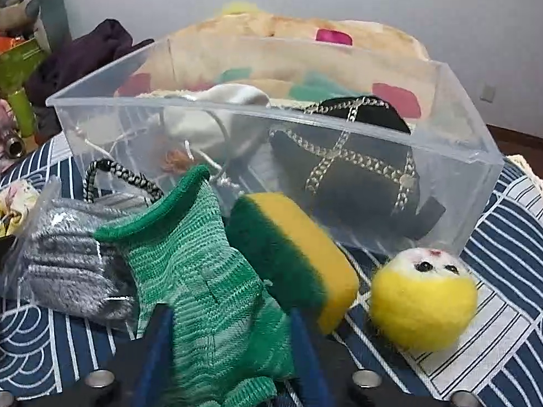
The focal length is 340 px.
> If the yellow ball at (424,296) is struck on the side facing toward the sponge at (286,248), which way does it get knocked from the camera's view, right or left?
right
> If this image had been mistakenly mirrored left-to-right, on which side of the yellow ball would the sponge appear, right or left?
right
